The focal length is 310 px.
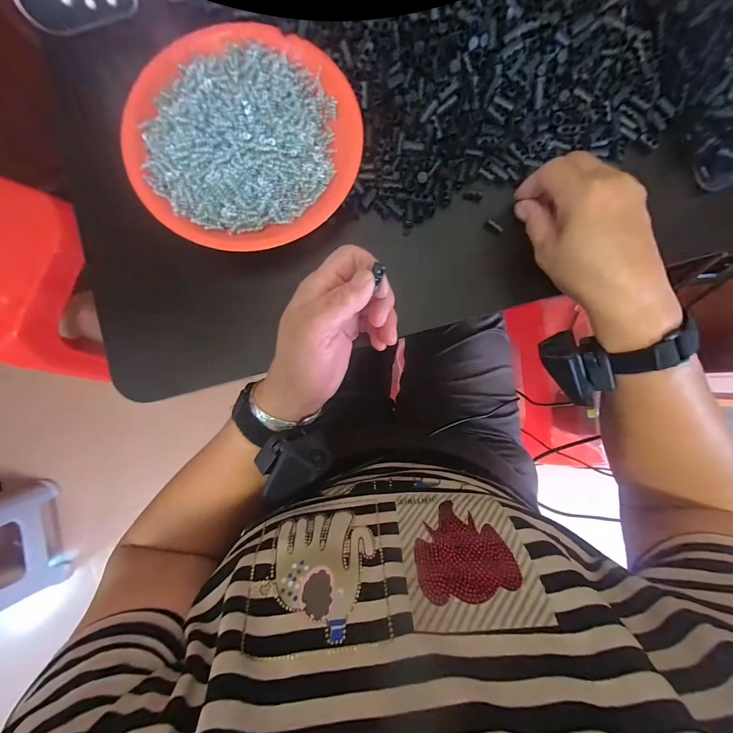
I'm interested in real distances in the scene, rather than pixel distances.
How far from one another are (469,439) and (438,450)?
5.0cm

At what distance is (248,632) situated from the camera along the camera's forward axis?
15.8 cm

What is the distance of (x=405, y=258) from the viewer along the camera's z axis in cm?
41.2

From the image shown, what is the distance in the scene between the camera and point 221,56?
0.867 ft

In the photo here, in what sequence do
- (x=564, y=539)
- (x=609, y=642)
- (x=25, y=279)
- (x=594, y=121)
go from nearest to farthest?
(x=609, y=642) < (x=564, y=539) < (x=594, y=121) < (x=25, y=279)

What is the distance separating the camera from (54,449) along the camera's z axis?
1202 mm

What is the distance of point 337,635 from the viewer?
164 millimetres

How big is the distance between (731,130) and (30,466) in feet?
6.129

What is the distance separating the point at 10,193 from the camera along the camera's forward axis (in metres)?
0.559

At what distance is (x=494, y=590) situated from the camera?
0.579 feet

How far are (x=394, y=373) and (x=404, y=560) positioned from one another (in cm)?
39.2

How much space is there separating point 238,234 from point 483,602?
31.4 cm

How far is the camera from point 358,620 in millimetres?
168

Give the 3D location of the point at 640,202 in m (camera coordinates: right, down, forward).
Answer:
(0.192, -0.115, 0.220)

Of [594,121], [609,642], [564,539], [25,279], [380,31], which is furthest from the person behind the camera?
[25,279]

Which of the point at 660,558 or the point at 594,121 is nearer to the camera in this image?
the point at 660,558

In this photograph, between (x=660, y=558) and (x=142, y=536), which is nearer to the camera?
(x=660, y=558)

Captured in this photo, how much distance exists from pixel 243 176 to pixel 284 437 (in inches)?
8.67

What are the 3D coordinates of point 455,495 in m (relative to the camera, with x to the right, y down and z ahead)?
(0.066, 0.095, 0.232)

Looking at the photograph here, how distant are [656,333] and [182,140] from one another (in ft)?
1.282

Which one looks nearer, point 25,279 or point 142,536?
point 142,536

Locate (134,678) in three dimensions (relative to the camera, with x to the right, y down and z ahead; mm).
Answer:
(-115, 154, 155)

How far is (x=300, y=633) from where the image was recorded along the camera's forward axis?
16.2 cm
